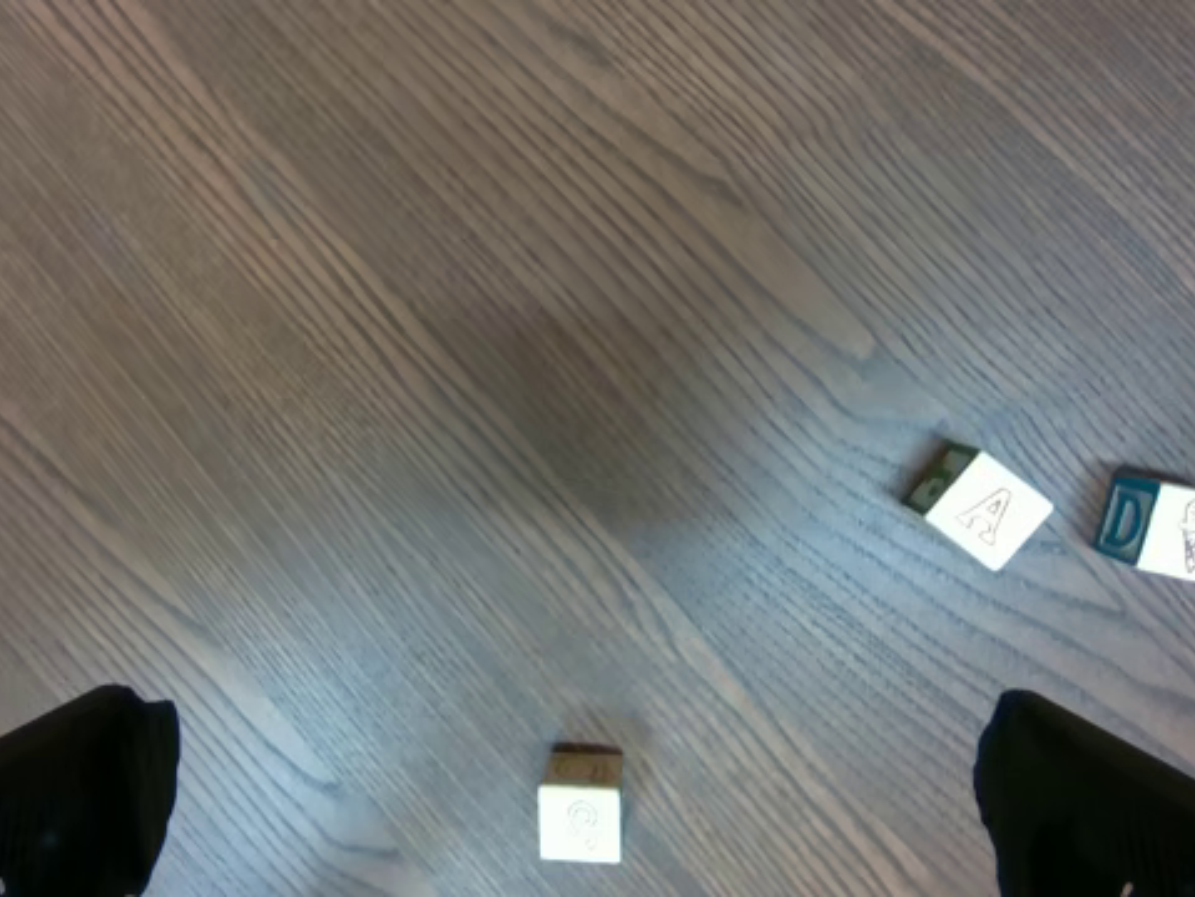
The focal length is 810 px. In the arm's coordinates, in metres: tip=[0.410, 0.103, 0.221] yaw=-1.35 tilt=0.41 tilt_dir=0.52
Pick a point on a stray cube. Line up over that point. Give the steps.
Stray cube: pixel (578, 793)
Spot straight below the gripper: (616, 500)
Gap right in the picture: about -0.011 m
Gap up in the picture: about -0.108 m
Picture right, in the arm's axes = (cos(yaw), sin(yaw)) = (cos(-1.35), sin(-1.35)) = (0.219, -0.976)
Picture up, in the arm's axes = (-sin(yaw), cos(yaw)) = (0.976, 0.219)
Move = gap right * picture right + gap up * picture up = -0.011 * (0.219, -0.976) + (-0.108) * (0.976, 0.219) = (-0.108, -0.013) m
Target = tip + move = (0.410, 0.103) + (-0.108, -0.013) = (0.302, 0.090) m
Distance to move = sqrt((-0.108)^2 + (-0.013)^2) = 0.109 m
Lined up to begin with (within 0.02 m)? 0.109 >= 0.02, so no
